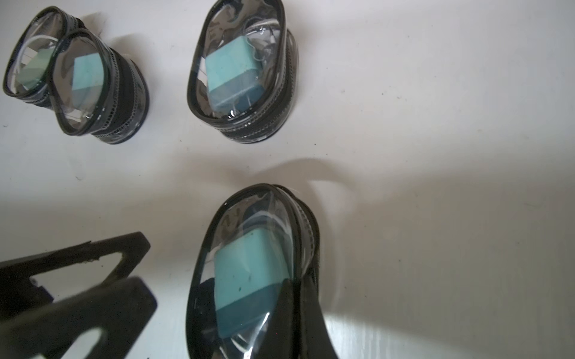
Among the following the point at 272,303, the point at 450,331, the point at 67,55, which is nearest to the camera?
the point at 272,303

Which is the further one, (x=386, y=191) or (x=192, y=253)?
(x=192, y=253)

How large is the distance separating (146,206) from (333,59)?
0.668ft

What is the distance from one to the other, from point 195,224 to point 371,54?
19.0 centimetres

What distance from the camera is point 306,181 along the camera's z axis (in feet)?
0.49

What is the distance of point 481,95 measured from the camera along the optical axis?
130mm

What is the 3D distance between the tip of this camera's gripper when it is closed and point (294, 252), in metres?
0.02

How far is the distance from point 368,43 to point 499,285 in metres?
0.17

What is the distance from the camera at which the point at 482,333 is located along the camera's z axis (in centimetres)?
11.1

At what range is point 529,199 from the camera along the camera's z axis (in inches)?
4.53

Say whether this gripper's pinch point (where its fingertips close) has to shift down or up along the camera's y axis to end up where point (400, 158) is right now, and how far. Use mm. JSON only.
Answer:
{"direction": "up", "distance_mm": 61}

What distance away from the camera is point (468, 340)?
4.40 inches

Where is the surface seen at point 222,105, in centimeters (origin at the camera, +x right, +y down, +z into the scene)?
(-4.9, -4.7, 14.4)

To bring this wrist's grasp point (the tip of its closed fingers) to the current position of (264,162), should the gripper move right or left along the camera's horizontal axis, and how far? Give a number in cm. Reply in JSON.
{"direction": "left", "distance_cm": 2.2}

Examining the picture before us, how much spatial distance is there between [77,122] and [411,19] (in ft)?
0.97

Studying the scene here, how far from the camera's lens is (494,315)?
0.11 metres

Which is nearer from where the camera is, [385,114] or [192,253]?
[385,114]

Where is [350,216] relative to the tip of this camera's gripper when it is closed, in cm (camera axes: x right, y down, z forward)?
(3.9, -2.5, 4.3)

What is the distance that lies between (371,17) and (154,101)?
0.21 meters

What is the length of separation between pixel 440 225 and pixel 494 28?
0.430 ft

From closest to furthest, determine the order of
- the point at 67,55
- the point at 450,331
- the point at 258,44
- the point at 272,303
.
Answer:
the point at 272,303, the point at 450,331, the point at 258,44, the point at 67,55

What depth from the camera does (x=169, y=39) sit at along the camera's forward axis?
0.22 m

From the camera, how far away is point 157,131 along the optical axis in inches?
7.83

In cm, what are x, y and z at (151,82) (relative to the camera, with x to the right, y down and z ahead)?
(-15.1, -9.3, 21.4)

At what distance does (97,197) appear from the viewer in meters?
0.20

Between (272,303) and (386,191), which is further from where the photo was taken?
(386,191)

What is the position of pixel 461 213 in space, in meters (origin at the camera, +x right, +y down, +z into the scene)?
(0.103, 0.021, 0.122)
